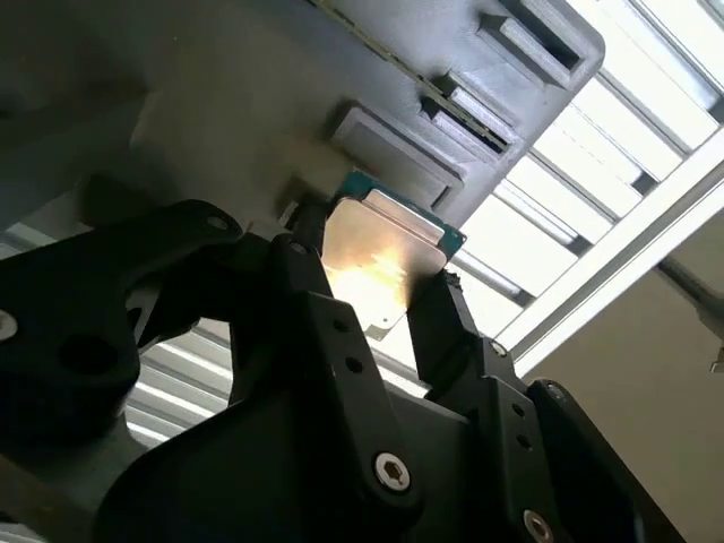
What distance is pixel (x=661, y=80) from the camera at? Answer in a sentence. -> The camera depth at pixel (x=661, y=80) is 18.7cm.
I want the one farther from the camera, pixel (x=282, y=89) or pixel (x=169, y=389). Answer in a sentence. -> Of pixel (x=282, y=89) and pixel (x=169, y=389), the one farther from the camera is pixel (x=169, y=389).
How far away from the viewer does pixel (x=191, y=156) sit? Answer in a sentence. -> The z-distance from the camera to pixel (x=191, y=156) is 19.3cm.
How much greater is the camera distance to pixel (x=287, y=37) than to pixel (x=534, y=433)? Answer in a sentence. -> Measured from the camera, pixel (x=287, y=37) sits behind pixel (x=534, y=433) by 8.2cm.
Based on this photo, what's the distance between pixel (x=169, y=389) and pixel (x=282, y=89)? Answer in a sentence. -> Going straight from pixel (x=169, y=389) to pixel (x=282, y=89) covers 19.6cm.
